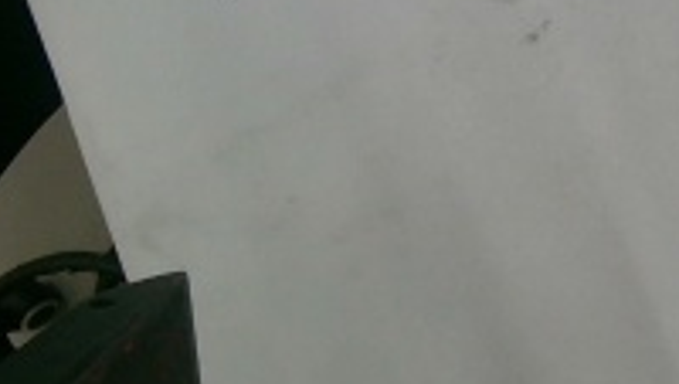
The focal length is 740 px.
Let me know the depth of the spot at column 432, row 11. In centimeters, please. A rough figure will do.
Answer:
It's roughly 19 centimeters from the lens.
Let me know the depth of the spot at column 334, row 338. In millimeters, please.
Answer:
Close to 187 millimeters.
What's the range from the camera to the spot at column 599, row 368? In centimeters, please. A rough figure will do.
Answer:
17 centimeters, roughly.
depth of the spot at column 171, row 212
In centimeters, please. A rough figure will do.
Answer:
The depth is 20 centimeters.
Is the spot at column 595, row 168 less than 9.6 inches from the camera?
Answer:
Yes
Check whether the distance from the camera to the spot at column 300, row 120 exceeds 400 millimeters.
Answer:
No
